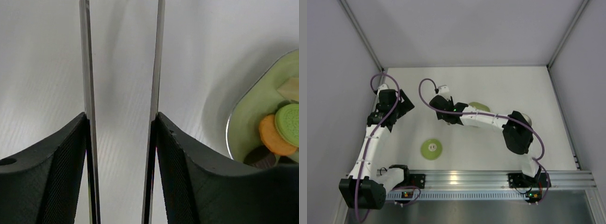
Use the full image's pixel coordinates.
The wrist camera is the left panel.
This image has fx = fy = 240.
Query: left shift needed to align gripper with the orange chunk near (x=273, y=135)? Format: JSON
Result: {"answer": false}
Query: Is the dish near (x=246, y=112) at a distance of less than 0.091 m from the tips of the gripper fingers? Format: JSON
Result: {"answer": false}
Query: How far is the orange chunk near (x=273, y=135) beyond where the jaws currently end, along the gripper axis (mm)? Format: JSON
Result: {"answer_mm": 28}
